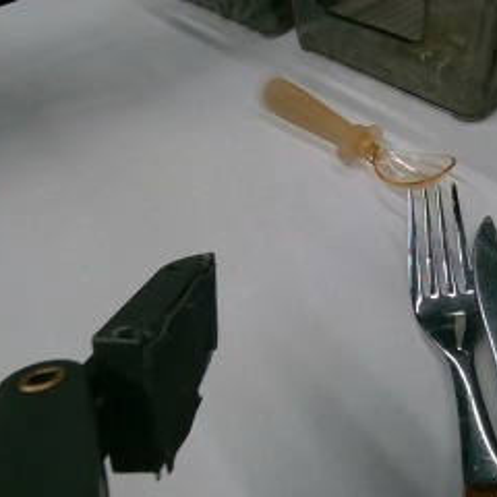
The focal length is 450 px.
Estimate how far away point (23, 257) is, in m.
0.21
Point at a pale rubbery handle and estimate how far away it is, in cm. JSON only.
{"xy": [290, 102], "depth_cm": 24.1}
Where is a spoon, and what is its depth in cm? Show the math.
Position in the image: (408, 170)
Edge pixels: (343, 160), (360, 124)
Span in the image = sqrt((360 - 343)**2 + (160 - 124)**2) = 40 px
True span ~ 1.9 cm
Distance from the camera = focal length * true span / span in the image = 450 * 1.9 / 40 = 21.4 cm
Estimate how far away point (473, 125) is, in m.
0.23
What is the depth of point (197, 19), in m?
0.36
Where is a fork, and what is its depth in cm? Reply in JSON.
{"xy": [444, 293], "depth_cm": 16.4}
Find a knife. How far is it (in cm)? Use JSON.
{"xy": [491, 266], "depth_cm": 16.5}
